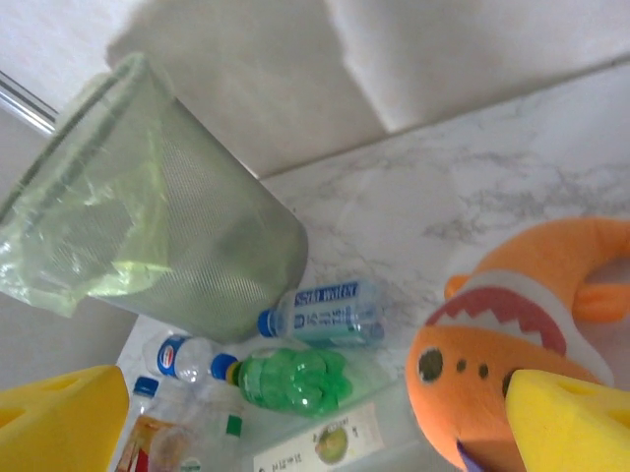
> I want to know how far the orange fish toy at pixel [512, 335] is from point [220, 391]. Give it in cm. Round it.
32 cm.
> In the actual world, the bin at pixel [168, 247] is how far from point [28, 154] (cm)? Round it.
51 cm.
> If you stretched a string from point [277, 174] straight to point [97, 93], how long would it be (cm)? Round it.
30 cm.
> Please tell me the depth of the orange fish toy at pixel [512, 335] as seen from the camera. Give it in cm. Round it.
23 cm.
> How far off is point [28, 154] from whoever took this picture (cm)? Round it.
67 cm.
